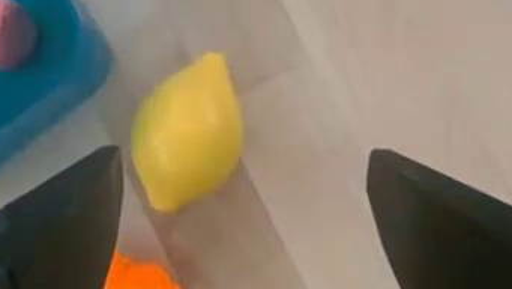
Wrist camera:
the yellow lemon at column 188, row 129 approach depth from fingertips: 6.8 centimeters
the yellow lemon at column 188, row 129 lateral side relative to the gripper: left
